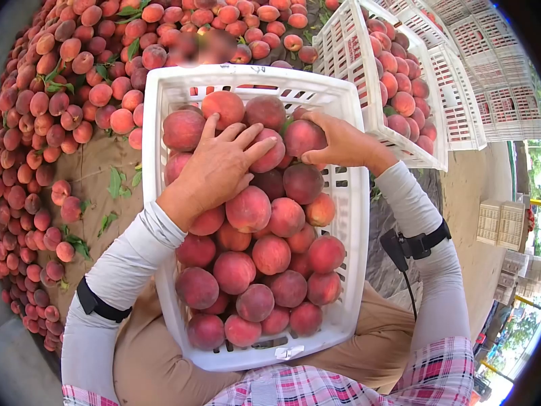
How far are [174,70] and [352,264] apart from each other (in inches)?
17.24

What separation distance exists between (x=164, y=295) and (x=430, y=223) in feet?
1.243

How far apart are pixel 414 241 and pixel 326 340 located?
25.2cm

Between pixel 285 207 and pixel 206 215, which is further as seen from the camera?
pixel 285 207

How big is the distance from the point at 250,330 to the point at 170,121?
0.365 metres

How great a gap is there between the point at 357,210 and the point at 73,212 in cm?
69.7

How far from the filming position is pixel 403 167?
23.7 centimetres

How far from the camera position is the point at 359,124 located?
323mm

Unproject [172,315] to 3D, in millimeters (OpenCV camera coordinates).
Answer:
(-141, 166, 246)

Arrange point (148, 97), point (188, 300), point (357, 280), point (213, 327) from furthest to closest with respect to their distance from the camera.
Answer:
point (357, 280), point (213, 327), point (188, 300), point (148, 97)

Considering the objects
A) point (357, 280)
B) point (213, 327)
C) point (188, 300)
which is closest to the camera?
point (188, 300)

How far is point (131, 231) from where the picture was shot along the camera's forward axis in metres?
0.192

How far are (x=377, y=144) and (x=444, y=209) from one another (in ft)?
3.360

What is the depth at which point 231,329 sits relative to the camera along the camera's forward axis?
12.23 inches

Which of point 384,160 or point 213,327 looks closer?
point 384,160

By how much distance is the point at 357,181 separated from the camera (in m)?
0.337

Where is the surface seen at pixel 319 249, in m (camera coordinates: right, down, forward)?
(0.087, 0.081, 0.355)

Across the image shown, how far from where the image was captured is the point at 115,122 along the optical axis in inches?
15.44

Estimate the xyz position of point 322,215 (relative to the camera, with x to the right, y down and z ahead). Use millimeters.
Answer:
(96, 22, 375)

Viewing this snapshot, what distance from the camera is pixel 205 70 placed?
0.796ft

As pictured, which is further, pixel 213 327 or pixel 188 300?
pixel 213 327

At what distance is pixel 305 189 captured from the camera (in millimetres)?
350

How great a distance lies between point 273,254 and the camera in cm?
34.0
